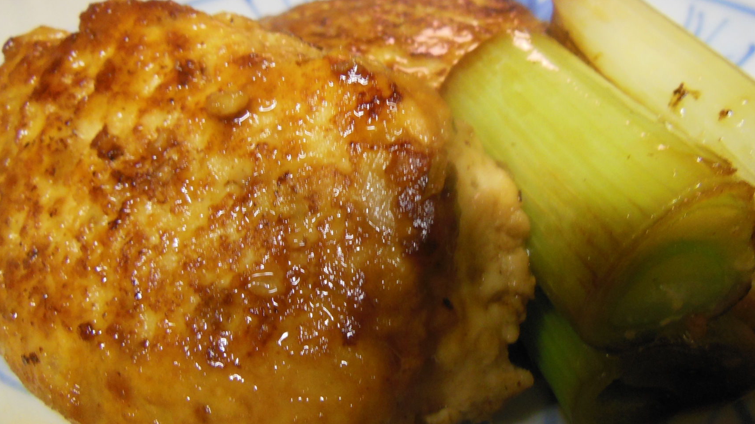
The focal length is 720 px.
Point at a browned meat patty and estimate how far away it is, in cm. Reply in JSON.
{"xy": [231, 250], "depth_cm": 9.3}
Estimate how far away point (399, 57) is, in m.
0.137
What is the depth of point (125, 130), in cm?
10.4
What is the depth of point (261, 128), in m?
0.097
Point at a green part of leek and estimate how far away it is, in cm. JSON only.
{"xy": [606, 193], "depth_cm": 9.8}
